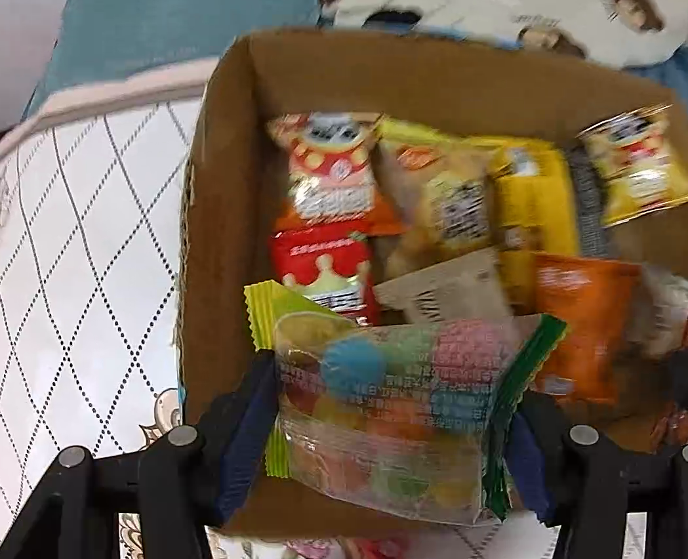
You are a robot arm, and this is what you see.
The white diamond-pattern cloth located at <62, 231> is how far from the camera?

0.283 m

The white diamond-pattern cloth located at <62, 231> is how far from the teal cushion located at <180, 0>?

0.746 m

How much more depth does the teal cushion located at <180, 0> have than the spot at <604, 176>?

0.451 m

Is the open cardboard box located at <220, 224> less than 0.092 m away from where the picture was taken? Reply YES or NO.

NO

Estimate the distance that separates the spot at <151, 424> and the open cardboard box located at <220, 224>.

0.165 m

